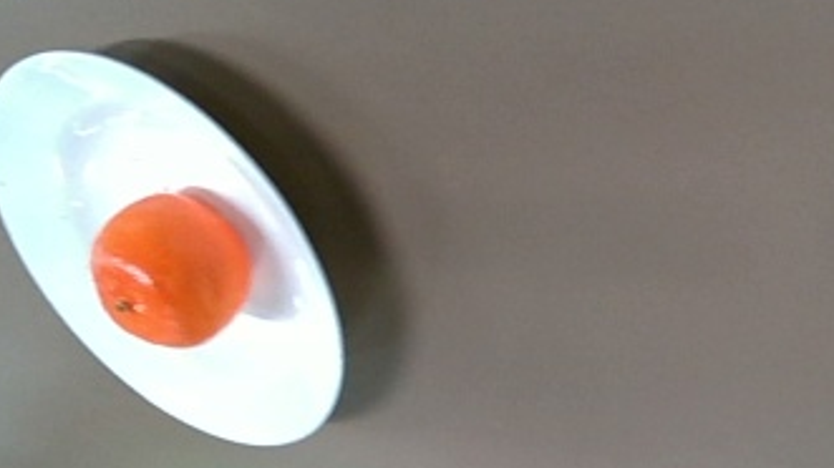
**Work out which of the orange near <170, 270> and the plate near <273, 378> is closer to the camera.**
orange

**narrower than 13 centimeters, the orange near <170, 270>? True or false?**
True.

